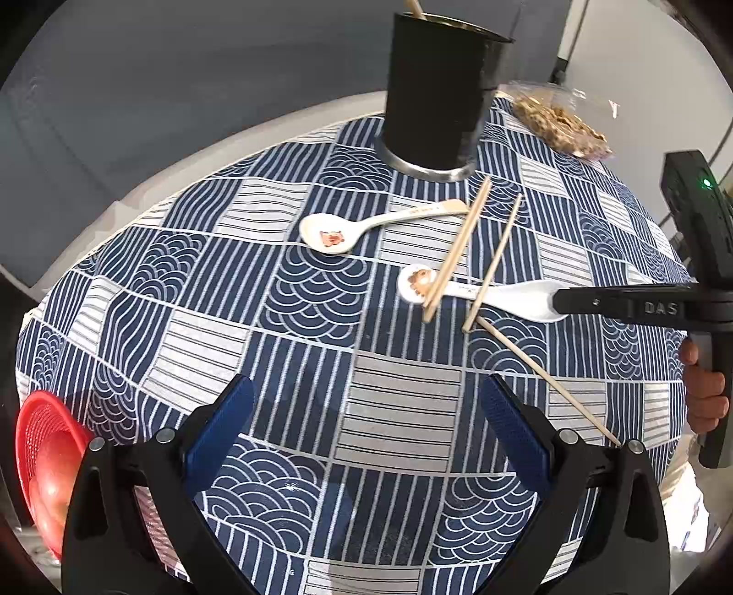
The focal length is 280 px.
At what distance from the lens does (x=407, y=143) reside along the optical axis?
24.0 centimetres

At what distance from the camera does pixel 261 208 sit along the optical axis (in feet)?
0.770

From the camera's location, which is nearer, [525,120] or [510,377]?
[510,377]

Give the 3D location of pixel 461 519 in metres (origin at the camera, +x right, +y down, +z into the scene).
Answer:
(0.063, 0.145, 0.134)

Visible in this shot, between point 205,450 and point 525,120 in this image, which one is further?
point 525,120

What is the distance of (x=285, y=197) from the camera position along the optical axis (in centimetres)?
24.1

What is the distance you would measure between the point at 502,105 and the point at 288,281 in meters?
0.477

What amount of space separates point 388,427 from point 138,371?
19.3 cm

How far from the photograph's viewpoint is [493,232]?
0.776 feet

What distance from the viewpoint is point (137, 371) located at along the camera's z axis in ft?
0.532

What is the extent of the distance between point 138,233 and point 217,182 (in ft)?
0.343

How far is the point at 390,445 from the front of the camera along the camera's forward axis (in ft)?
0.516

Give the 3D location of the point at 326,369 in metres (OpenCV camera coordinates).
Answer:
(-0.025, 0.046, 0.177)

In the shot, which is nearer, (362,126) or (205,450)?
(205,450)

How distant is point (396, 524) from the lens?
5.24 inches

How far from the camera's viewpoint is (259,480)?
0.463 feet

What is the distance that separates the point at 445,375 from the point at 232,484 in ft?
0.526

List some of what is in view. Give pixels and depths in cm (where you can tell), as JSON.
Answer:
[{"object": "red basket", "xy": [39, 462]}, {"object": "blue patterned tablecloth", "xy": [293, 293], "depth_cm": 20.0}, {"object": "black utensil holder", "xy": [438, 87], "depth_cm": 17.6}]
